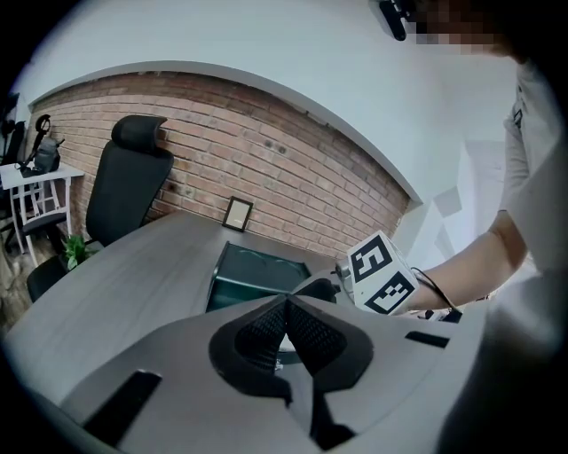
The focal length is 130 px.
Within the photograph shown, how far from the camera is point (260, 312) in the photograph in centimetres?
7.4

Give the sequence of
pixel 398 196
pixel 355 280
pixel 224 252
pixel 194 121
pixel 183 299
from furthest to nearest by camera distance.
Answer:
pixel 398 196 > pixel 194 121 > pixel 224 252 > pixel 183 299 > pixel 355 280

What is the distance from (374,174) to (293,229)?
659 mm

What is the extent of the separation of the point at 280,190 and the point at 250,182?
0.527ft

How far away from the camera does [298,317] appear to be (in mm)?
85

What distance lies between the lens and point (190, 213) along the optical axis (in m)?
0.620

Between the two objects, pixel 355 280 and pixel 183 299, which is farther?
pixel 183 299

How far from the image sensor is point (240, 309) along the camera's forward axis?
0.260 feet

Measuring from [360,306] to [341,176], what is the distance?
75.8cm

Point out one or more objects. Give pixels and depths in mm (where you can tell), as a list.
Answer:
- black office chair (128,182)
- brick wall (266,168): 642 mm

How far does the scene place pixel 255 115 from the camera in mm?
544

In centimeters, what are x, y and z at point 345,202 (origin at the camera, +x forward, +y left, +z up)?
(78.0, -38.7, 14.3)

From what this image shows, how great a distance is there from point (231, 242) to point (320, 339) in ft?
1.723

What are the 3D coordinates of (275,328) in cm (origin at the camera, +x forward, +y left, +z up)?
(8.3, 0.6, -7.5)

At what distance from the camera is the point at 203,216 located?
2.147ft

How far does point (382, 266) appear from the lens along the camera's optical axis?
121 millimetres

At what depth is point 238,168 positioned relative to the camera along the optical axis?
0.616 metres

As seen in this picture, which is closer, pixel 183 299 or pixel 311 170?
pixel 183 299
